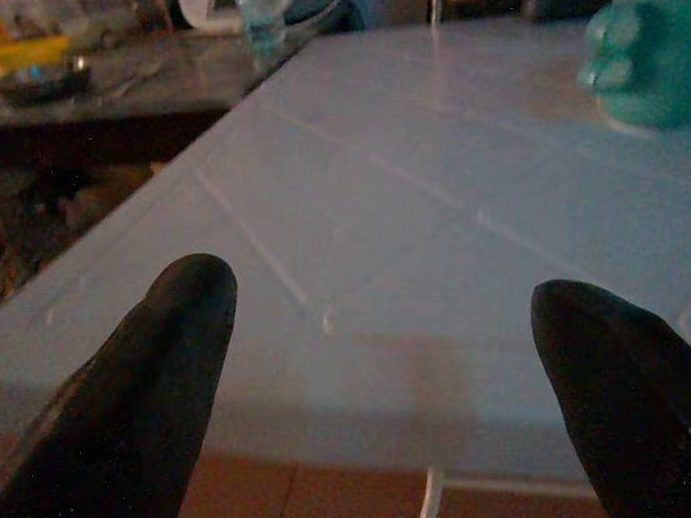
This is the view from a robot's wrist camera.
depth of pixel <131, 342>
Round it.
7cm.
Pixel <601, 415> vs pixel <608, 153>, which is nearer the lens?
Pixel <601, 415>.
Answer this for the image: pixel <62, 38> closer to the camera than pixel <412, 300>? True or false?
False.
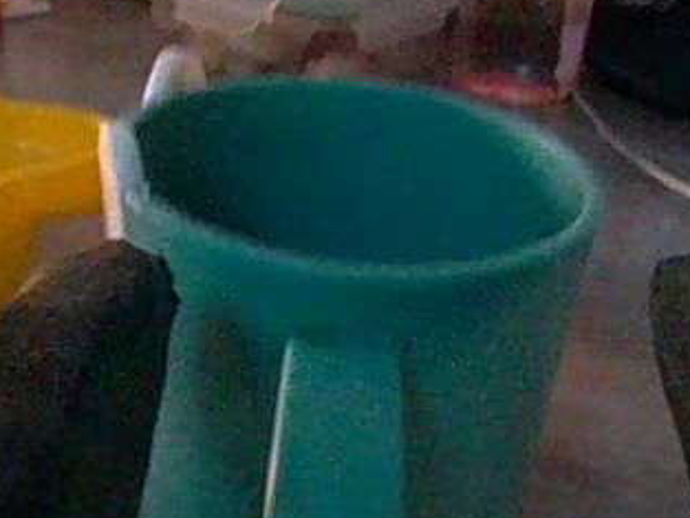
depth of pixel <316, 371>
Round it.
11cm.
Pixel <501, 311> vs pixel <666, 23>, which is nearer the lens?
Pixel <501, 311>.
Answer this for the image: pixel <300, 512> closer to the camera than pixel <567, 173>? True or false?
True.
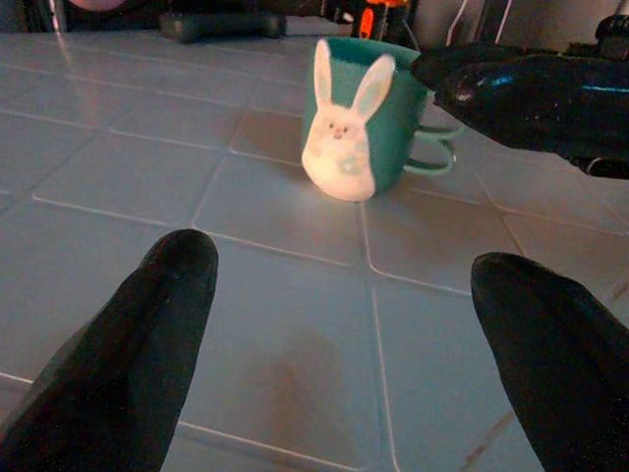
depth of pixel <316, 325>
Round it.
18cm.
Pixel <598, 400> vs pixel <416, 100>, which is nearer the lens?
Pixel <598, 400>.
Answer this for the image: pixel <167, 375> closer to the camera than pixel <295, 335>? True or false?
True.
